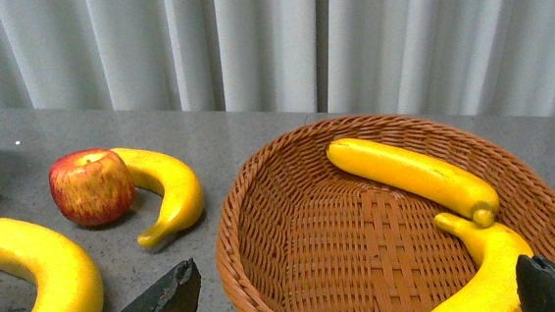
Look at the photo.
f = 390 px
Suppose the banana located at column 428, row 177 was the goal and the gripper had been traveling to the right as the camera sees it. Has it stopped short or overshot?
Answer: stopped short
In a horizontally flipped, selfie-style version of this photo, is the banana on the left or right?
Answer: left
